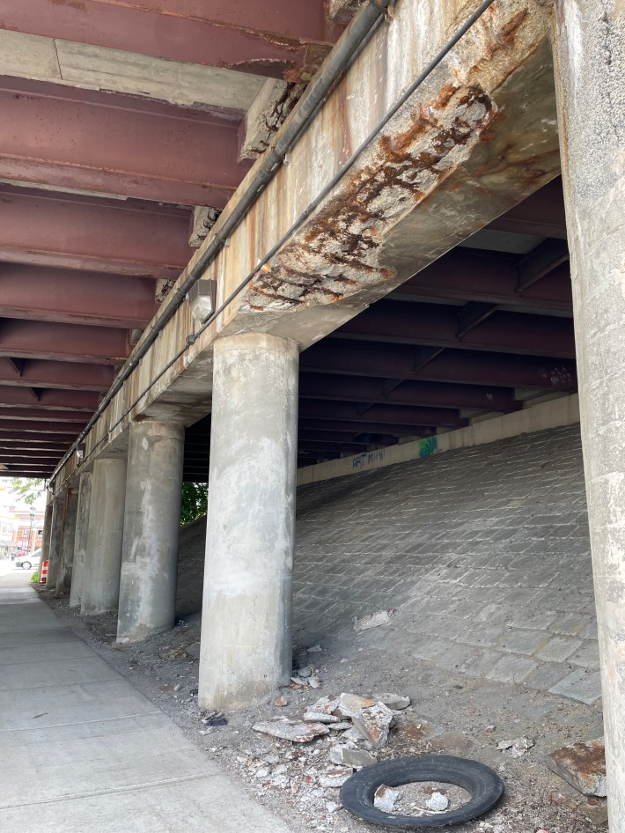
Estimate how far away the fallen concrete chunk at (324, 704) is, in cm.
531.4
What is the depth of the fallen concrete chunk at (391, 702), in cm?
523.4
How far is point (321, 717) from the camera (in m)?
5.06
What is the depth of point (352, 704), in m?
5.09
